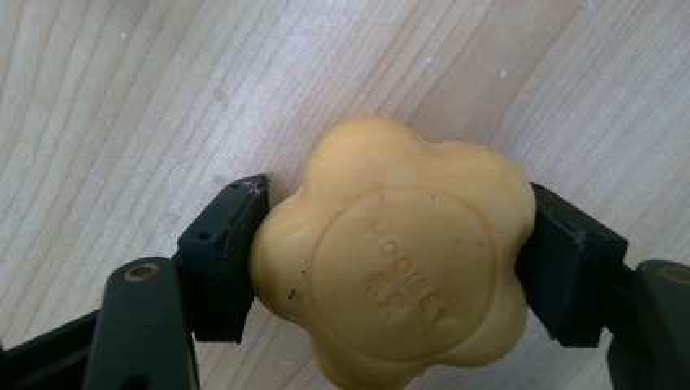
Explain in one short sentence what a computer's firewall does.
A firewall monitors network traffic and blocks connections that aren't allowed.
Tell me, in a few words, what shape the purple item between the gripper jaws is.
It's yellow, not purple; flower-shaped.
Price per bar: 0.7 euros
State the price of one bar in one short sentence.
One bar costs 0.7 euros.
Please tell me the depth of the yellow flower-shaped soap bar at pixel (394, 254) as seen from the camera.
0.064 m.
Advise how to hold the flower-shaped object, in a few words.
Grip its sides gently but securely.
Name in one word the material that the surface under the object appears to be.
Wood
